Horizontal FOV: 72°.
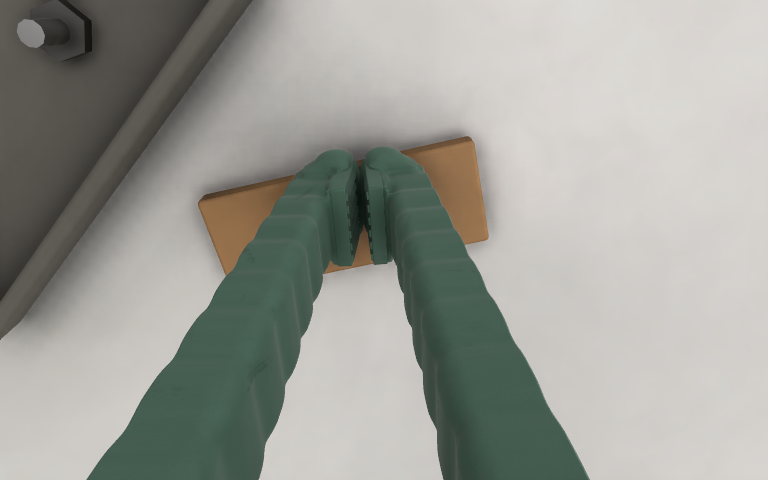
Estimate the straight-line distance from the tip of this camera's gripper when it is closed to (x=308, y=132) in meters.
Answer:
0.040

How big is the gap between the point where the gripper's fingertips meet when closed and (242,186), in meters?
0.060

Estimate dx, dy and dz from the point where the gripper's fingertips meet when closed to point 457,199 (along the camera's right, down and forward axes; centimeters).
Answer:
(4.4, 0.0, 1.0)

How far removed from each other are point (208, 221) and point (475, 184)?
4.93 inches

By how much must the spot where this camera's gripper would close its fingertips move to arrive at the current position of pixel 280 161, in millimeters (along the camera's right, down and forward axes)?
(-39, -18, 14)

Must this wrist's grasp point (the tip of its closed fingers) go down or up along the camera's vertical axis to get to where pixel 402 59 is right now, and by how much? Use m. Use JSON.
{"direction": "up", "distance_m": 0.060}

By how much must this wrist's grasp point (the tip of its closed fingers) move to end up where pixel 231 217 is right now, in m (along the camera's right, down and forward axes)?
(-0.061, 0.009, 0.012)

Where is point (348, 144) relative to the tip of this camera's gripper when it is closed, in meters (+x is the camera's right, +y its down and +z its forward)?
(-0.007, -0.025, 0.011)

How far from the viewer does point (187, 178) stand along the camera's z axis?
0.249 m

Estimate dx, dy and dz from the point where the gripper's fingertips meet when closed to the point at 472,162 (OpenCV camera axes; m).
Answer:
(0.049, -0.016, 0.003)

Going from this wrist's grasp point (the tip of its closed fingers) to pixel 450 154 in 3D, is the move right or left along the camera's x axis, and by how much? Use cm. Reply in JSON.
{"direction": "right", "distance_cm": 3.9}

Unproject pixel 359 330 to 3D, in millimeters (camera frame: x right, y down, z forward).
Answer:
(-13, 49, 286)

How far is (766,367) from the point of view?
0.986 feet

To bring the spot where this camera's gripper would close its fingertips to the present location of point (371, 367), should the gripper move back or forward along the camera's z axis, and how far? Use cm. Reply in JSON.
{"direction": "forward", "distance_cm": 6.4}

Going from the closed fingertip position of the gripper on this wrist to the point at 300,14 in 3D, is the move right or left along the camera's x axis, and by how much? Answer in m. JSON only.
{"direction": "left", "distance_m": 0.025}

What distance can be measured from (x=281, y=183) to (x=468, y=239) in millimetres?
92

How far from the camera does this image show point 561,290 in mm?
278

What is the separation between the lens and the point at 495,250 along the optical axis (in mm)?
267

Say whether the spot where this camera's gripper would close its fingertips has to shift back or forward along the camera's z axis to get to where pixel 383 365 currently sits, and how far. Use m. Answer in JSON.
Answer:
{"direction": "forward", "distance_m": 0.063}
